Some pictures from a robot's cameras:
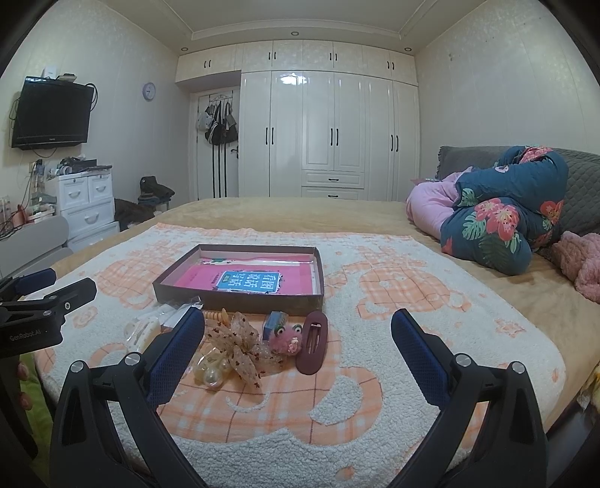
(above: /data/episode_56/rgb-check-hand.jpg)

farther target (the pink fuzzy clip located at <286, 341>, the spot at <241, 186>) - the spot at <241, 186>
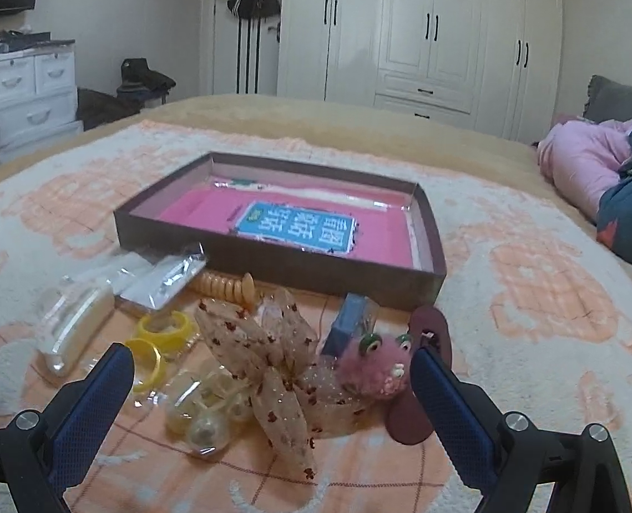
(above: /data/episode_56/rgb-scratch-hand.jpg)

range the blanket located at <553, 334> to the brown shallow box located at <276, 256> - 26.4 cm
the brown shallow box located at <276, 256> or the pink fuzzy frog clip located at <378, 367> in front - the pink fuzzy frog clip
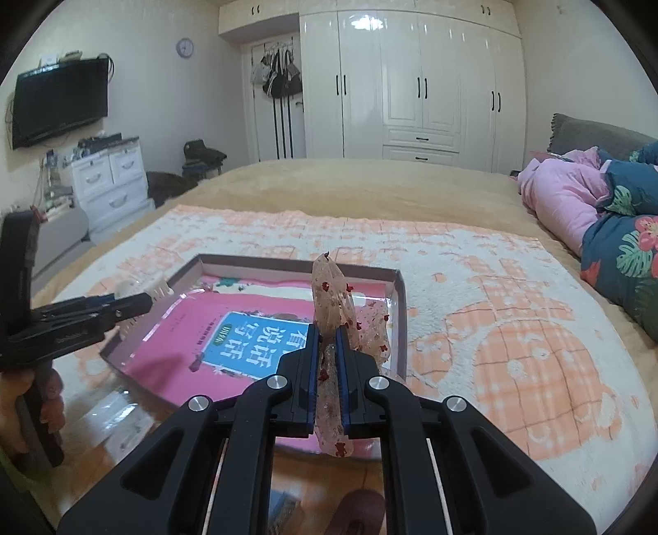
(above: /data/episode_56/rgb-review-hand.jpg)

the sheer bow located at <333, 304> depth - 12.6 cm
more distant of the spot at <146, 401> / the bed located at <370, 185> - the bed located at <370, 185>
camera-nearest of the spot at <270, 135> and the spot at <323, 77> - the spot at <323, 77>
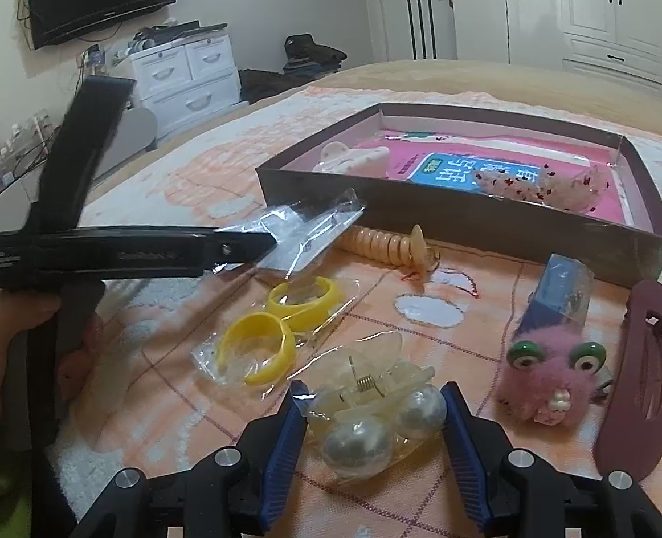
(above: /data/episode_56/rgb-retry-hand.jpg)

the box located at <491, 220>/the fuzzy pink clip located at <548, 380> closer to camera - the fuzzy pink clip
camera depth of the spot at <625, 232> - 13.7 cm
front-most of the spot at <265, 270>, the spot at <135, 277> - the spot at <135, 277>
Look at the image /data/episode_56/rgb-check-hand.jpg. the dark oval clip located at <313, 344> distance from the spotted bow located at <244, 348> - 8.3 cm
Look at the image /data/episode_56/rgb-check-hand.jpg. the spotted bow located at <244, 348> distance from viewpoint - 24.8 cm
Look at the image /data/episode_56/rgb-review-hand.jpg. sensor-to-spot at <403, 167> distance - 121.1 cm
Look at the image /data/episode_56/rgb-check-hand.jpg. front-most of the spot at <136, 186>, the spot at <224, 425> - the spot at <224, 425>
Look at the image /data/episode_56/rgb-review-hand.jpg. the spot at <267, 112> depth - 274.1 cm
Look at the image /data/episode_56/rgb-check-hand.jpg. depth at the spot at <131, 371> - 5.2 cm
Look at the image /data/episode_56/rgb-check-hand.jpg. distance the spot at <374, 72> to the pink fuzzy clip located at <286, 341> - 328.5 cm
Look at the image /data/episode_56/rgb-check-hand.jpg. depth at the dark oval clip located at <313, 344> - 26.2 cm
